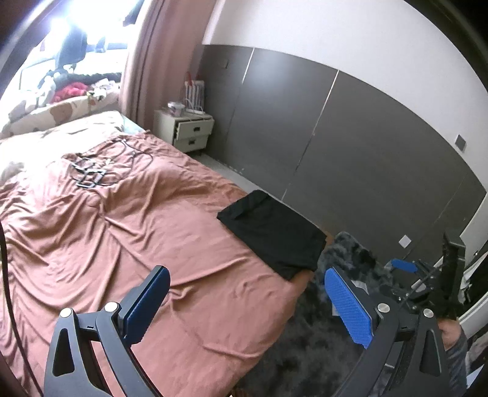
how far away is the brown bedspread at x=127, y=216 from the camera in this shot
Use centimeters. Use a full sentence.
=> From where the picture was taken, the brown bedspread at x=127, y=216 is about 46.8 cm away.
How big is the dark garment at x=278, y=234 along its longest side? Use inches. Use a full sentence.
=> Taking its longest dimension, the dark garment at x=278, y=234 measures about 12.3 in.
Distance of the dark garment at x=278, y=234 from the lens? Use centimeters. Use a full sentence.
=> The dark garment at x=278, y=234 sits 53.9 cm from the camera.
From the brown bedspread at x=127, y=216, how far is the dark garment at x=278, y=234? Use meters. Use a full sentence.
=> Going straight from the brown bedspread at x=127, y=216 to the dark garment at x=278, y=234 covers 0.444 m.
